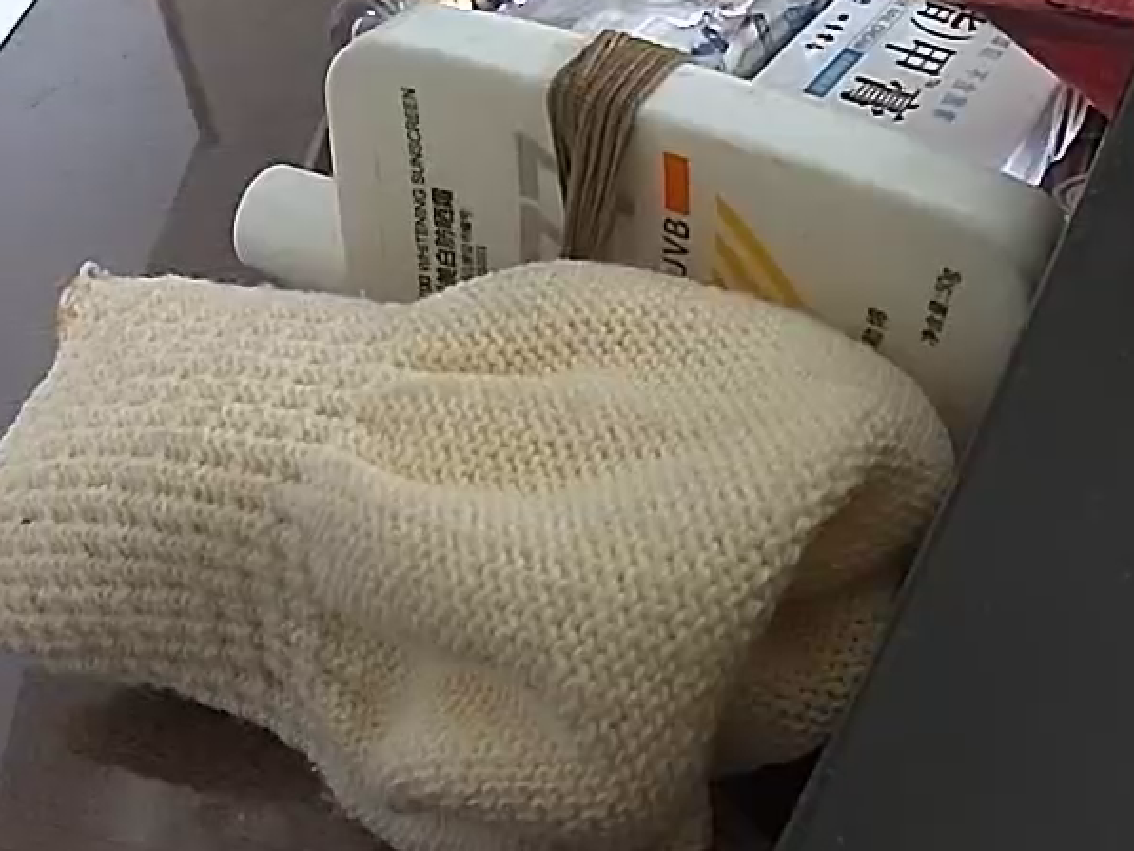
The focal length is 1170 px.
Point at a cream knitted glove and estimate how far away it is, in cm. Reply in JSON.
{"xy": [545, 541], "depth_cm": 9.4}
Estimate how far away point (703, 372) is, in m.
0.101
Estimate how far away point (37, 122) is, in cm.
20.5
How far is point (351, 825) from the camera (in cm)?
12.1
